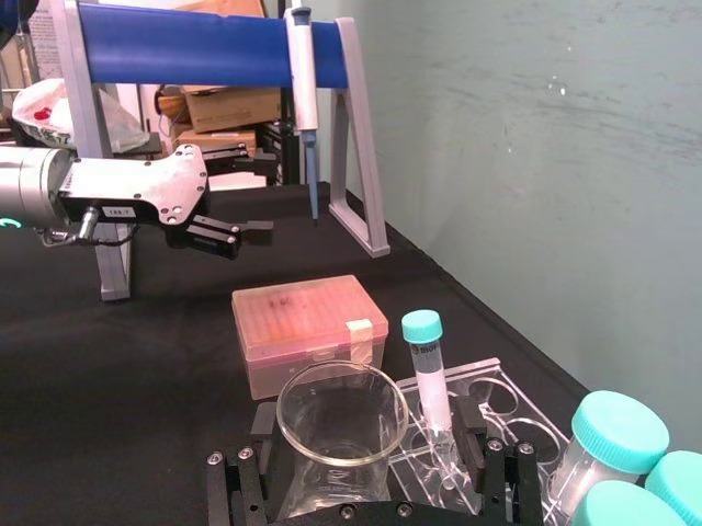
Query: Tell me how far it is between point (146,452) and point (497,41). Answer in centimeters.
Result: 78.4
Query: Judging from the image, how far is point (624,158) from point (609,453)? Answer in centimeters.
Result: 52.0
Query: Estimate the distance from the camera to point (486,229). Answer in centimeters.
Result: 84.2
Query: What's the range from the camera to point (609,453)? Answer in centimeters.
Result: 17.2
